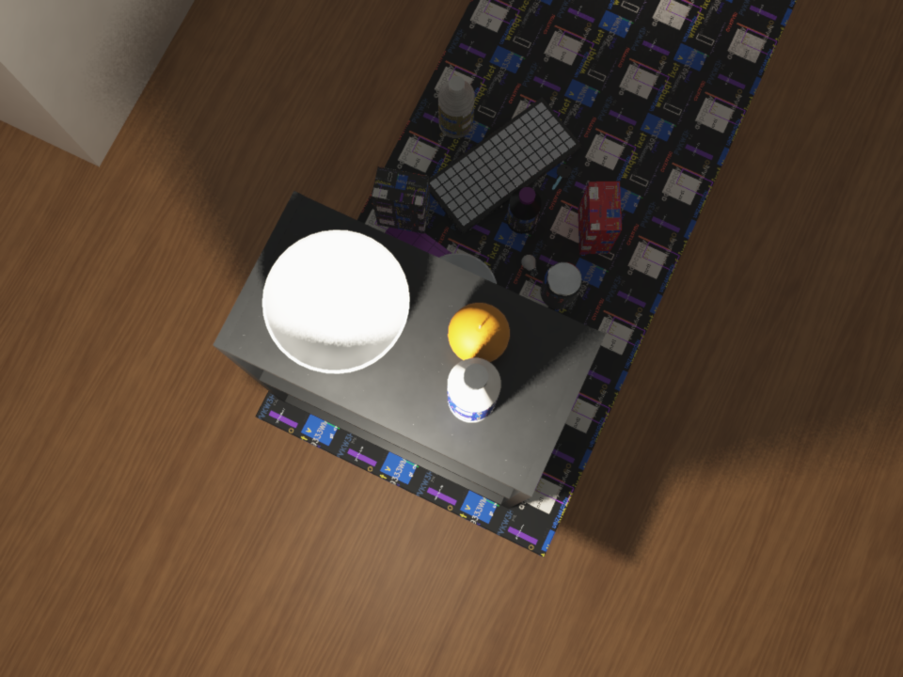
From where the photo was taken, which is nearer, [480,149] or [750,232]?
[480,149]

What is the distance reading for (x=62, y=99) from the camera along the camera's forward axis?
2584 mm

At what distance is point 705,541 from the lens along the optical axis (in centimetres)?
273.9

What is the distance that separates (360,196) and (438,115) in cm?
87.4

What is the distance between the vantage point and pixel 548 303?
6.625ft

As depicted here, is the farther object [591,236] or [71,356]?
[71,356]

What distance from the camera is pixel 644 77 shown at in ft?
7.017

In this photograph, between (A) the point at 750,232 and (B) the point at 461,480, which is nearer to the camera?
(B) the point at 461,480

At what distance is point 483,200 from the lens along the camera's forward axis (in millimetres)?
2074

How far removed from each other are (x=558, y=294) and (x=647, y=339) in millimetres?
963

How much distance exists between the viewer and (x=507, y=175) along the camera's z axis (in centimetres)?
208.2

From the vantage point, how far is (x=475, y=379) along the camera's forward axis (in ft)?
4.073

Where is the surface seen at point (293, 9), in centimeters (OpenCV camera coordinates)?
(-45.3, -94.6, 301.7)

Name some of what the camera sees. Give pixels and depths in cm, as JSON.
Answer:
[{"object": "box", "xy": [599, 217], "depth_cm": 191.2}]

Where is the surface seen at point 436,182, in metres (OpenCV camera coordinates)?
(-0.029, -0.308, 2.078)

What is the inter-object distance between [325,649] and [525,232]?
1.268m

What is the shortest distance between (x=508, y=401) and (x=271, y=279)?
361 mm

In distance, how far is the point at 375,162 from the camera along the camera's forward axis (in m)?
2.932
